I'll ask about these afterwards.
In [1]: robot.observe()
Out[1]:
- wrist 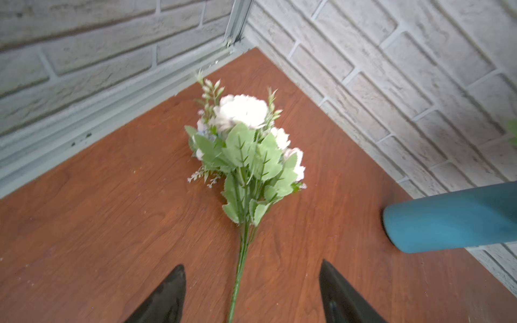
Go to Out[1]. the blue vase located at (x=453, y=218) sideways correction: right: 34.2 cm
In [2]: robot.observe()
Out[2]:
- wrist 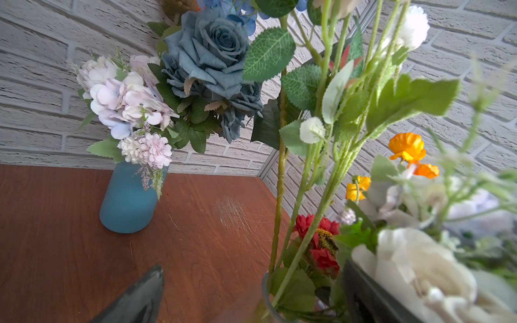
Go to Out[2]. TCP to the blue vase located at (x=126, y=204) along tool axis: 22.2 cm
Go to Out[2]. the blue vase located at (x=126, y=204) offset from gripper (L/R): left: 24.0 cm
